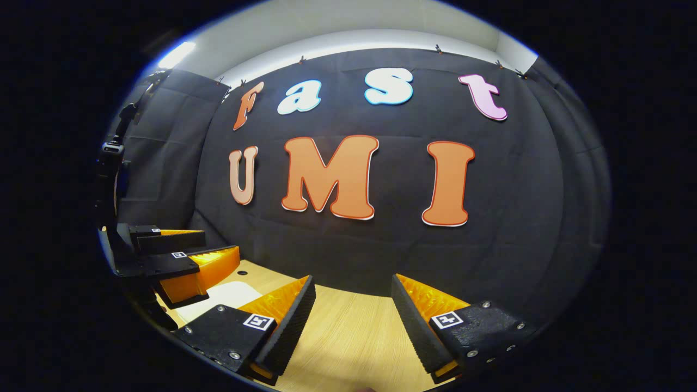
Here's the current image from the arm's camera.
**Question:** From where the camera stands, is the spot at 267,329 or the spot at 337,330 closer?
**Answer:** the spot at 267,329

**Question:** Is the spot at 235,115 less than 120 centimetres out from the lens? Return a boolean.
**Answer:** true

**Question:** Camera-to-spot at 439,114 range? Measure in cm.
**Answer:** 42.0 centimetres

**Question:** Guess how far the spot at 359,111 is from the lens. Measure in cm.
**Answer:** 49.4 centimetres

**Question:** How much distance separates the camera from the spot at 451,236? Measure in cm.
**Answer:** 47.7 centimetres

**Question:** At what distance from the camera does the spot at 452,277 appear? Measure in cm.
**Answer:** 49.8 centimetres

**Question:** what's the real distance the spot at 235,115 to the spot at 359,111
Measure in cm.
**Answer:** 69.3 centimetres

